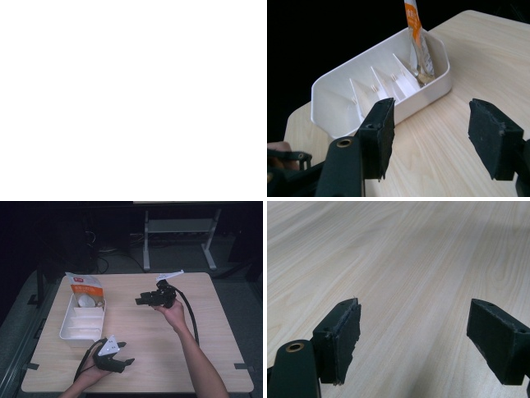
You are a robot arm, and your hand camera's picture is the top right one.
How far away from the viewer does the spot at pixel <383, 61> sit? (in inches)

The spot at pixel <383, 61> sits about 15.0 inches away.

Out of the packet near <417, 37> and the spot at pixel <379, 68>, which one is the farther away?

Farther: the spot at pixel <379, 68>

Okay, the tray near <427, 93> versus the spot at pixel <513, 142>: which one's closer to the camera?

Looks like the spot at pixel <513, 142>.

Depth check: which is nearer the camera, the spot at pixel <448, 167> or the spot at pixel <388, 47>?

The spot at pixel <448, 167>, it seems.

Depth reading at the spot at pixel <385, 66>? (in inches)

Maybe 15.4 inches.

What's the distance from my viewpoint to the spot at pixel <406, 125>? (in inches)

That's 12.3 inches.

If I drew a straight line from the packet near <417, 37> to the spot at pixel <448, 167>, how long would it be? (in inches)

Around 7.6 inches, point to point.

